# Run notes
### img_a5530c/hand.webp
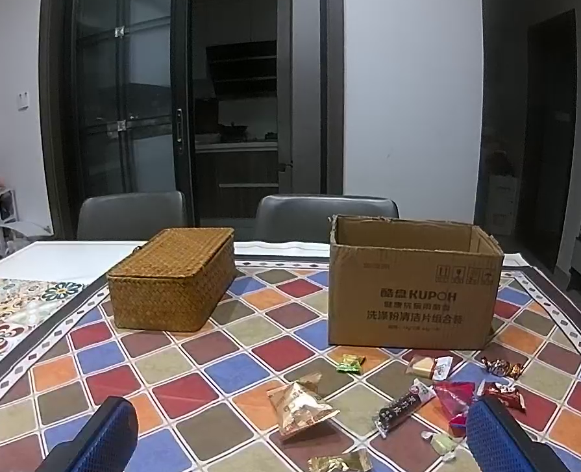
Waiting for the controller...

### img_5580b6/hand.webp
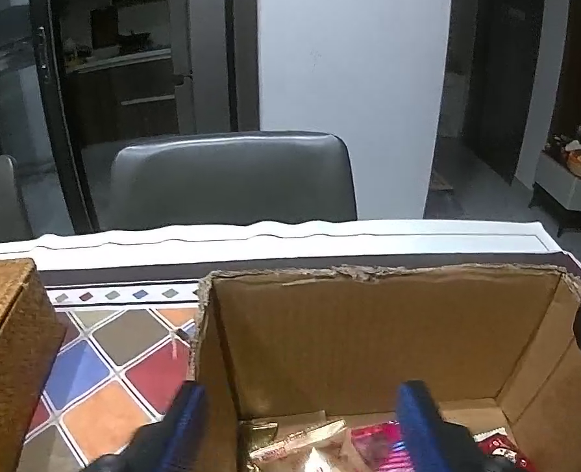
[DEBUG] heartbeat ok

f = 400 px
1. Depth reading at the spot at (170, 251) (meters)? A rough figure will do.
0.51 m, roughly.
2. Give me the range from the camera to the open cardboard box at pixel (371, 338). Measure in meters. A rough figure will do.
Approximately 0.24 m.
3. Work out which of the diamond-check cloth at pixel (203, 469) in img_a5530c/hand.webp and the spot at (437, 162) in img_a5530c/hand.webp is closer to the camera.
Closer: the diamond-check cloth at pixel (203, 469) in img_a5530c/hand.webp
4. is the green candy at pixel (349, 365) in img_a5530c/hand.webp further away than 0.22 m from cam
yes
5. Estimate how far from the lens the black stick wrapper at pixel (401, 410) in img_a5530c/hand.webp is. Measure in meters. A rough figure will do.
The black stick wrapper at pixel (401, 410) in img_a5530c/hand.webp sits about 0.39 m away.
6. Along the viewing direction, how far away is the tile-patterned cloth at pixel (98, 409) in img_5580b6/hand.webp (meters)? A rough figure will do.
0.30 m.
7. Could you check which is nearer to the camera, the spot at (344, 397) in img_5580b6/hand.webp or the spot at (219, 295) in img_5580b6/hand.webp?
The spot at (219, 295) in img_5580b6/hand.webp, I think.
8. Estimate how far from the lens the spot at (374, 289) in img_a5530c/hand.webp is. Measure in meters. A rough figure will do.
About 0.50 m from the camera.
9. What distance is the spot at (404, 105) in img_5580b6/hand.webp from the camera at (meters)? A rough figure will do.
Estimated at 1.22 m.
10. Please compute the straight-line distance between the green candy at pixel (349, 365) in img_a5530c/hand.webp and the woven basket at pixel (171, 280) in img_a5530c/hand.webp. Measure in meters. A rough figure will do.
It comes to 0.28 m.
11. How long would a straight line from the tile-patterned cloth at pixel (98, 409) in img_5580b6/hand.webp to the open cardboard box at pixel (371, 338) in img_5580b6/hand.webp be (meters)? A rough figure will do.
I'd say 0.24 m.
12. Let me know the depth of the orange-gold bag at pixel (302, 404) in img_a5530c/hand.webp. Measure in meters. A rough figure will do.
Its depth is about 0.38 m.
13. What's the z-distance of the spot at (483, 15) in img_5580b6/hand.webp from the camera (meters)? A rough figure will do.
Around 2.63 m.
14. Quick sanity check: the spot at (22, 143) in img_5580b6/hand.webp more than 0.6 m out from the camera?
yes
